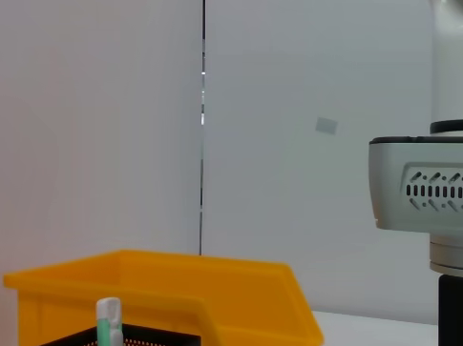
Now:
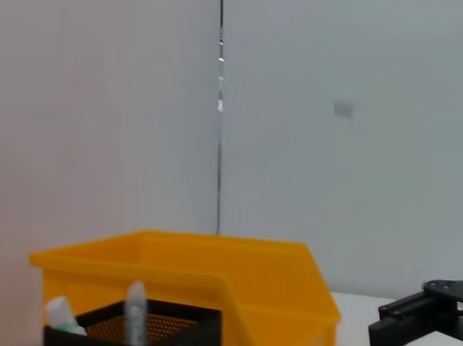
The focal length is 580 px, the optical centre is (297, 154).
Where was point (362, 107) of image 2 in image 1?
[345, 123]
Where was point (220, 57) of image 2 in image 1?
[203, 71]
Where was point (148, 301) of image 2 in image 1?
[125, 326]
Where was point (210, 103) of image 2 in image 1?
[193, 119]
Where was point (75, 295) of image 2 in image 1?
[52, 319]
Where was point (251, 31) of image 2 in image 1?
[234, 48]
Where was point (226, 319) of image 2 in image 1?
[205, 345]
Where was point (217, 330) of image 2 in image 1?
out of view
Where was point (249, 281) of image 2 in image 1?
[231, 302]
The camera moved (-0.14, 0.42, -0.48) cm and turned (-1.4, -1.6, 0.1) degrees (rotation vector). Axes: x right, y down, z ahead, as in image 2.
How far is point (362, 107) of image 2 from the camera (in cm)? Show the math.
Match in image 1: (345, 123)
Lens distortion: small
With the camera's turn undone = (345, 123) rotated by (1.4, 1.6, -0.1) degrees = (361, 109)
Parallax in y = 109 - 107 = 2 px, too small to triangulate
Depth by eye ~ 83.2 cm
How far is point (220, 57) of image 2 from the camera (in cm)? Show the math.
Match in image 1: (203, 71)
Lens distortion: small
With the camera's turn undone = (203, 71) rotated by (1.4, 1.6, -0.1) degrees = (219, 57)
Parallax in x = 219 - 220 = -1 px, too small to triangulate
Depth by eye ~ 90.7 cm
